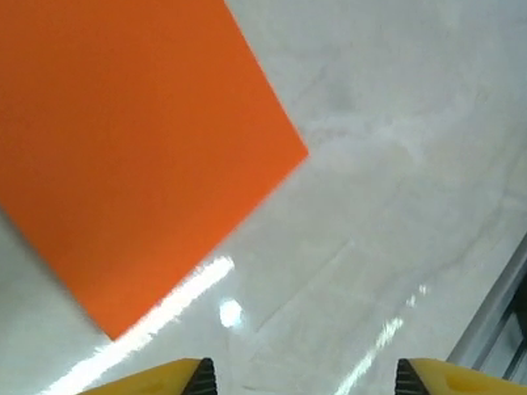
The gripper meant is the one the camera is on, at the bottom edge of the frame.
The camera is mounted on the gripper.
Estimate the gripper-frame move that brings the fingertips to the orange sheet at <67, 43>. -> Left 6.4 cm, up 4.7 cm and forward 7.4 cm
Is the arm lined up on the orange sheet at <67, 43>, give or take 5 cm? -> Nope
